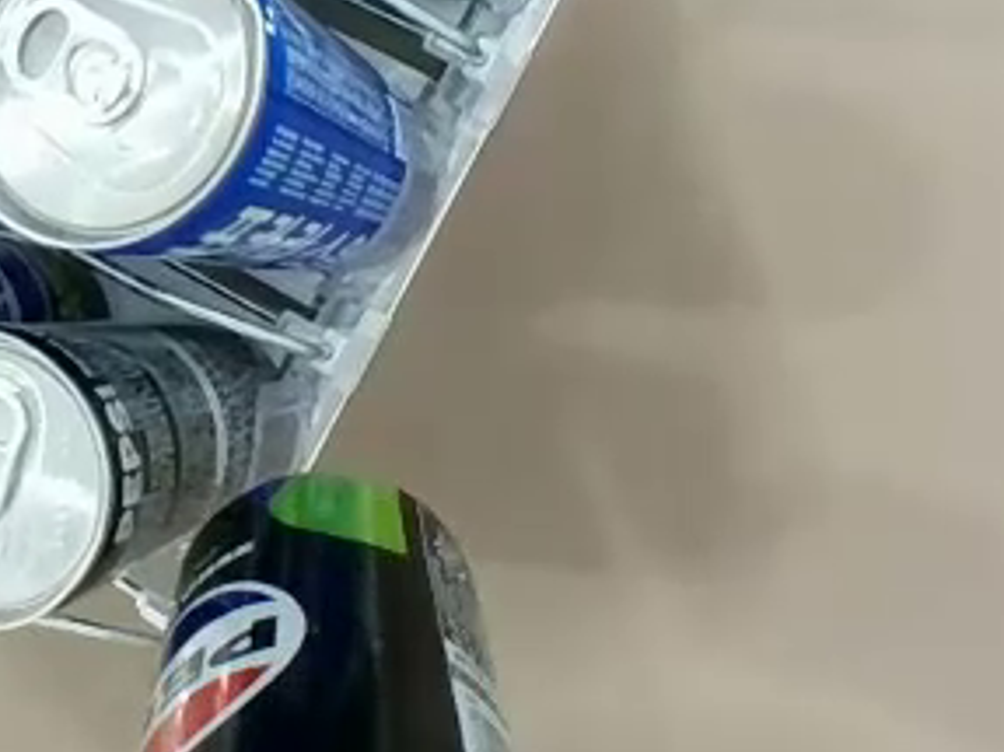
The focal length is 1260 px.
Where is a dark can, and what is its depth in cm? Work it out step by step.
Position in the image: (22, 459)
Edge pixels: (58, 331), (65, 600)
Apparent size = √((65 - 58)² + (600 - 331)²) = 269 px
Actual size ≈ 4.6 cm
Distance = focal length × actual size / apparent size = 1260 × 4.6 / 269 = 21.5 cm
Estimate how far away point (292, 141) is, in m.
0.190
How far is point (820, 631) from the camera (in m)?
0.299
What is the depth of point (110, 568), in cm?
21.6
